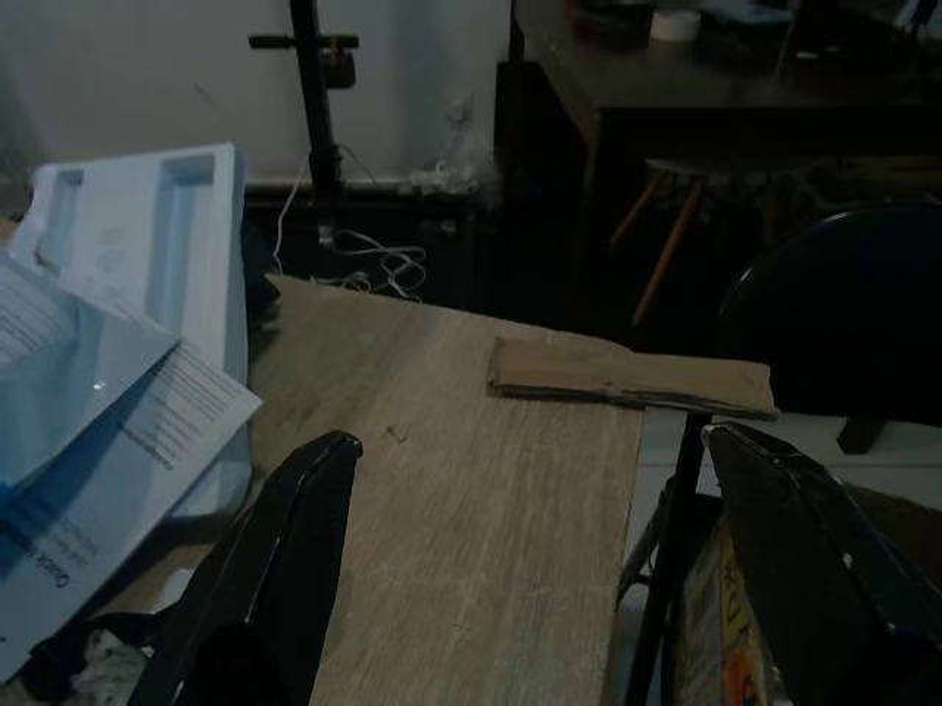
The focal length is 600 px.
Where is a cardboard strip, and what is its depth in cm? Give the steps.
Pixel: (630, 377)
Opposite edges: (489, 364), (771, 389)
Apparent size = √((771 - 489)² + (389 - 364)²) = 283 px
Real size ≈ 14.5 cm
Distance = focal length × real size / apparent size = 600 × 14.5 / 283 = 30.7 cm
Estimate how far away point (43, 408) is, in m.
0.23
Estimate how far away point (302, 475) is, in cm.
8.7
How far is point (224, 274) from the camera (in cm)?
27.8
